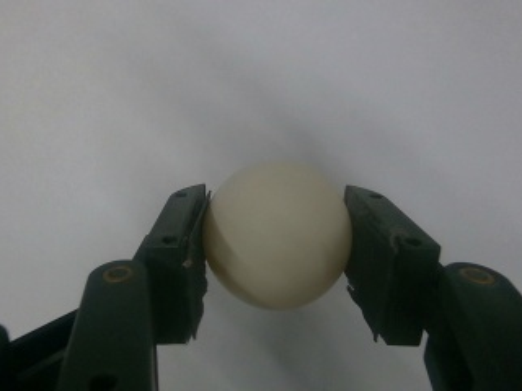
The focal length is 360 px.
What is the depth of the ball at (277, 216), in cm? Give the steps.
Actual span ≈ 3.7 cm
Edge pixels: (277, 163), (277, 308)
Apparent span = 308 - 163 = 145 px
Depth = focal length * actual span / apparent span = 360 * 3.7 / 145 = 9.2 cm
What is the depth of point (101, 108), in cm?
16.5
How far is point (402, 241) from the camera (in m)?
0.073
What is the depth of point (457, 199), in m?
0.165
